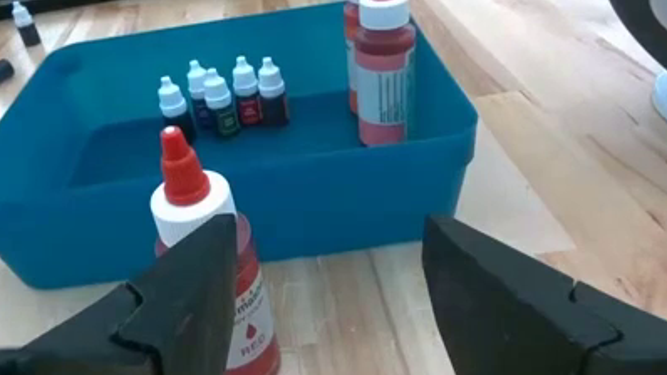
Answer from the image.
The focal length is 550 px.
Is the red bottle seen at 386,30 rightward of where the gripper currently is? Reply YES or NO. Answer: YES
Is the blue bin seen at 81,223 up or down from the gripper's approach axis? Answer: Shift down.
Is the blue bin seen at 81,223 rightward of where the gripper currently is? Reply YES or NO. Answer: NO
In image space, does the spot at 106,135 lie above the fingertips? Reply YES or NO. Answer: YES.
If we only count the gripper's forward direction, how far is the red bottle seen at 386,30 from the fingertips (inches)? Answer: Something like 8 inches.
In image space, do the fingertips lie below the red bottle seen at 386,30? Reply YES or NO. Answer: YES.
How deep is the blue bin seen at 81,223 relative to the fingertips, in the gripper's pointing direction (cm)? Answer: The blue bin seen at 81,223 is 12 centimeters ahead.
